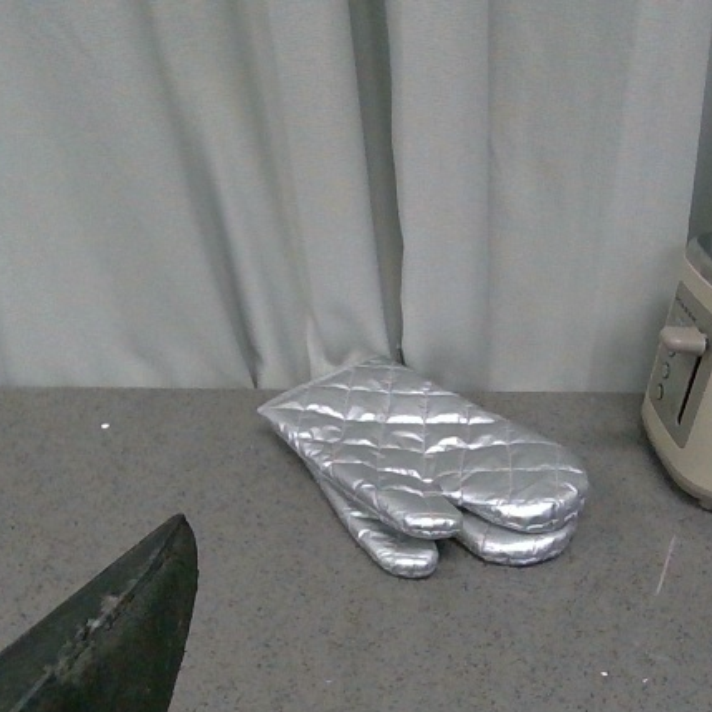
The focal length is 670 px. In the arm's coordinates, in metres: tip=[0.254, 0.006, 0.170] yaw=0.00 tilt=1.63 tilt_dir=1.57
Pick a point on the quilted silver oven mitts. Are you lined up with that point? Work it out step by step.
Quilted silver oven mitts: at (429, 463)
Going straight down, the gripper lands: below the image
Offset right in the image ≈ 0.019 m
Offset up in the image ≈ 0.372 m
Image right, in the arm's axes = (cos(yaw), sin(yaw)) = (cos(0.00), sin(0.00)) = (1.000, 0.000)
Image up, in the arm's axes = (-sin(yaw), cos(yaw)) = (0.000, 1.000)
Move = offset right · image right + offset up · image up = 0.019 · (1.000, 0.000) + 0.372 · (0.000, 1.000) = (0.019, 0.372) m
Target = tip + move = (0.254, 0.006) + (0.019, 0.372) = (0.273, 0.378) m
Distance to move = √(0.019² + 0.372²) = 0.372 m
Lined up (within 0.02 m)? 0.372 ≥ 0.02, so no
